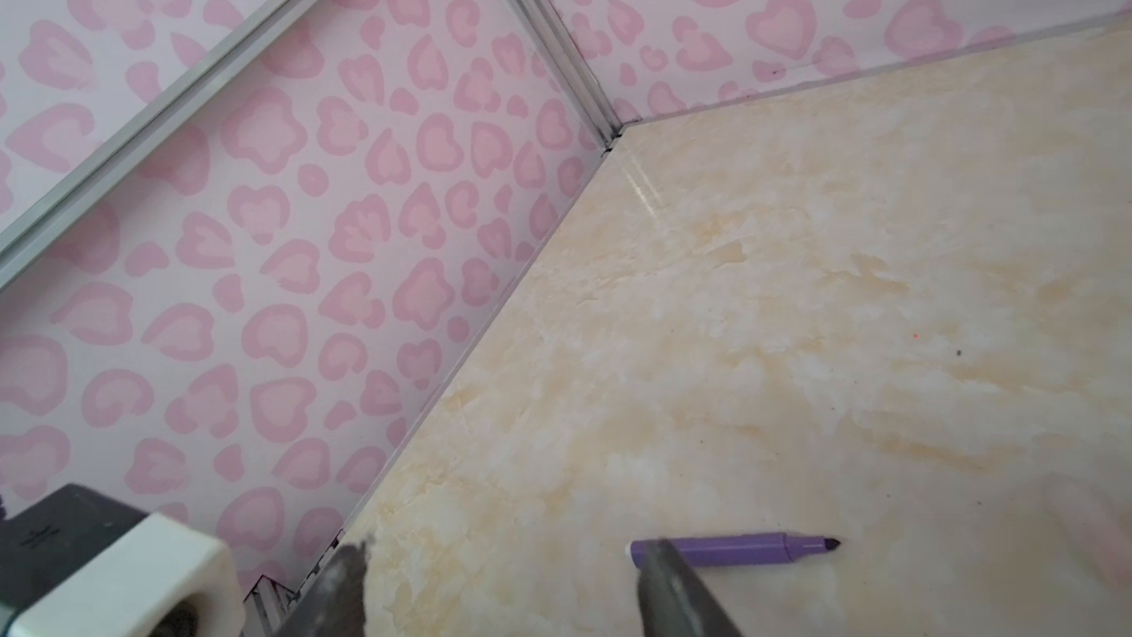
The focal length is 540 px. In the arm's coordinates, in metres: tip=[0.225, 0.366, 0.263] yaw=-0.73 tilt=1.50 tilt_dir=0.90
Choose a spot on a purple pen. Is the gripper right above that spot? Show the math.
Purple pen: at (752, 549)
Where the gripper would land: below the image
Error right in the image: about -0.004 m
Error up in the image: about 0.124 m
Image right, in the arm's axes = (cos(yaw), sin(yaw)) = (cos(-0.73), sin(-0.73)) = (0.745, -0.667)
Image up, in the arm's axes = (-sin(yaw), cos(yaw)) = (0.667, 0.745)
Move = error right * image right + error up * image up = -0.004 * (0.745, -0.667) + 0.124 * (0.667, 0.745) = (0.080, 0.095) m
Target = tip + move = (0.225, 0.366) + (0.080, 0.095) = (0.305, 0.461) m
Length of the move = sqrt(0.080^2 + 0.095^2) = 0.124 m
Lined up (within 0.02 m)? 0.124 >= 0.02, so no
